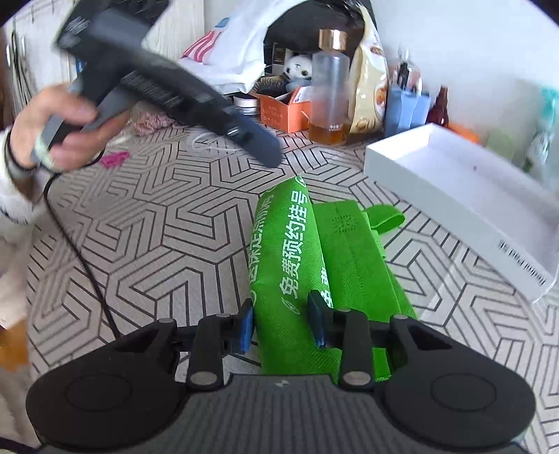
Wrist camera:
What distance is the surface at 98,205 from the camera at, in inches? 11.2 inches.
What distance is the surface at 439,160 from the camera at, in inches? 13.5 inches.
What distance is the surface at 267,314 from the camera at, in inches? 5.0 inches.
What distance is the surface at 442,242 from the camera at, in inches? 9.2 inches.
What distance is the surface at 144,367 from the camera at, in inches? 2.2 inches.
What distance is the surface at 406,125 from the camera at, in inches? 13.4 inches.
